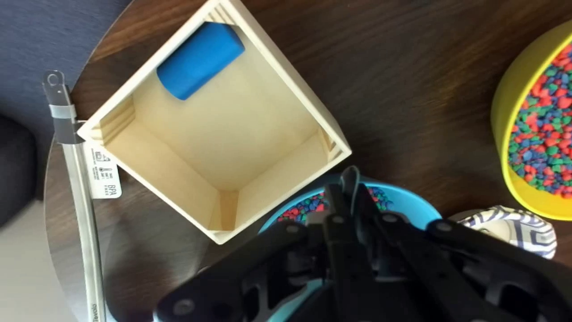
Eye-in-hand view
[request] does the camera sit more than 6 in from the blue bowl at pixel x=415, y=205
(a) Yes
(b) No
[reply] (a)
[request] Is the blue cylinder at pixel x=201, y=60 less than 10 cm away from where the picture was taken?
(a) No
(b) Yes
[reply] (a)
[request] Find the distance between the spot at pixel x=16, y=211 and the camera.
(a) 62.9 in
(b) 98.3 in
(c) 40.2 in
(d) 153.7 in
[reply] (c)
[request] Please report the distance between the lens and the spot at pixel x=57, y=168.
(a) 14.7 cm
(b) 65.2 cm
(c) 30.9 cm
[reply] (c)
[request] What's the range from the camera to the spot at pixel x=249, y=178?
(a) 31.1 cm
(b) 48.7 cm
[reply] (a)
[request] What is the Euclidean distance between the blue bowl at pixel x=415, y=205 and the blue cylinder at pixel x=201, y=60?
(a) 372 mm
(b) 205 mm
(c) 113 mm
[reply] (b)
